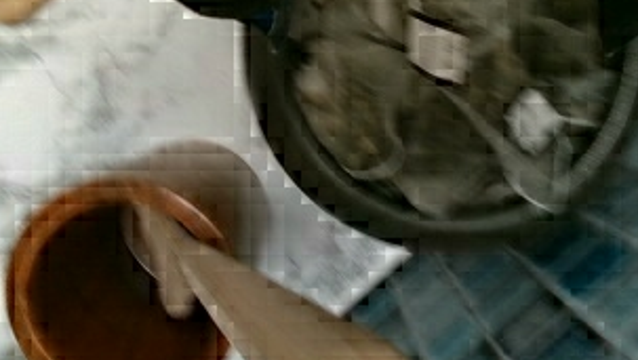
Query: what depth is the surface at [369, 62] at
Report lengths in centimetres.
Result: I'd estimate 23.3 cm.
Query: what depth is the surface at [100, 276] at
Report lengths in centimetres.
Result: I'd estimate 32.0 cm.
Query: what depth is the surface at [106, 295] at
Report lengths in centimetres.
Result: I'd estimate 31.5 cm.
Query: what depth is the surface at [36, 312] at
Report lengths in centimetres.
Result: I'd estimate 25.2 cm.
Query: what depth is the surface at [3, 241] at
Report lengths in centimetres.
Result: I'd estimate 39.5 cm.
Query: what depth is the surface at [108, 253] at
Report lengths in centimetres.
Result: I'd estimate 34.0 cm.
